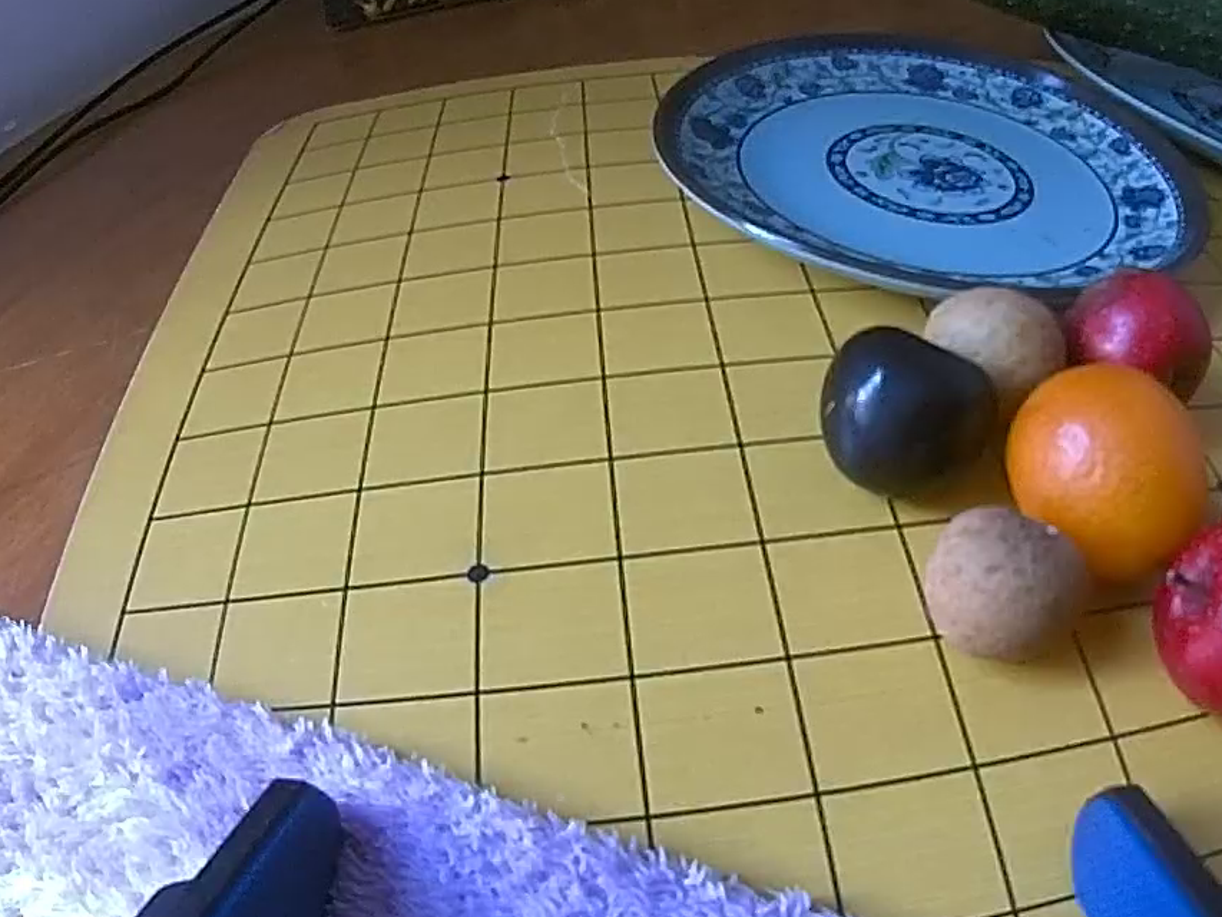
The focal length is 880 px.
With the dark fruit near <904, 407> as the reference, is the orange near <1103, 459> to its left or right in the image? right
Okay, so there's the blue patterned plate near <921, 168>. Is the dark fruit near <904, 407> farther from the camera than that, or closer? closer
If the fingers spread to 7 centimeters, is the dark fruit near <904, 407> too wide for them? no
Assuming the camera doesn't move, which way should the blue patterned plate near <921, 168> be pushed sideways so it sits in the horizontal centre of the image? left
